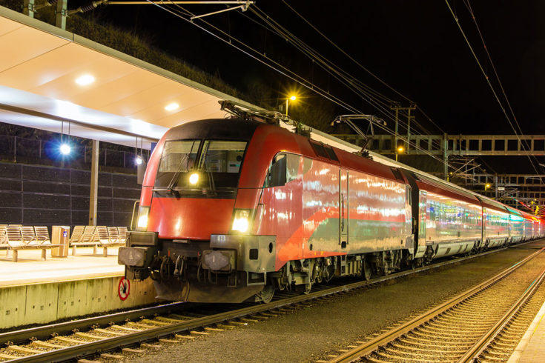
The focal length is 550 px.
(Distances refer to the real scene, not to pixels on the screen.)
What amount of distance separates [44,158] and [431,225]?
14.3 metres

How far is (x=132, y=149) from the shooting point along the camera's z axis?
24422 mm

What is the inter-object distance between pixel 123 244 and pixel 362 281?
304 inches

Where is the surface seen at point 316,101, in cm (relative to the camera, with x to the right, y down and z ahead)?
(371, -682, 4678)

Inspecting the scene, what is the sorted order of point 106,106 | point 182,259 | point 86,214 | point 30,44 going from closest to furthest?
point 182,259 → point 30,44 → point 106,106 → point 86,214

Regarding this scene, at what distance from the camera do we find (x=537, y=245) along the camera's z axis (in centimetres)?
5434

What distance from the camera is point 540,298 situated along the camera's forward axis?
570 inches

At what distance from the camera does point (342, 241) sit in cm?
1262

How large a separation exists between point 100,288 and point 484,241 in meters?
29.1

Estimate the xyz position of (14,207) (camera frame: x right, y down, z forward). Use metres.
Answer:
(-8.60, 0.88, 18.38)

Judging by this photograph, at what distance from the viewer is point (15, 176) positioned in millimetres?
18312

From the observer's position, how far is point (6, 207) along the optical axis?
711 inches

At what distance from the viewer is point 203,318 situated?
8805 millimetres

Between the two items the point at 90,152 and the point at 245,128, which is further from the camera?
the point at 90,152

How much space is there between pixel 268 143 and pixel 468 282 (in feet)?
33.6

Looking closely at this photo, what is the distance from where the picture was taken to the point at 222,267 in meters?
8.55

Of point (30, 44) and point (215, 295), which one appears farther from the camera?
point (30, 44)

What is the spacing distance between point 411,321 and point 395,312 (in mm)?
1282

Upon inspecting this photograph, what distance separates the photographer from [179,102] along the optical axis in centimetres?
1538

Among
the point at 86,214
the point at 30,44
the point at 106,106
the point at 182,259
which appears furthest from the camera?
the point at 86,214

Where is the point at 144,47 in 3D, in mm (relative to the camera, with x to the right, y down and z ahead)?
(-4006, -4227, 17328)

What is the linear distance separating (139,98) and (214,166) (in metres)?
5.65

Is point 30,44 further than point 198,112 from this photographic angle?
No
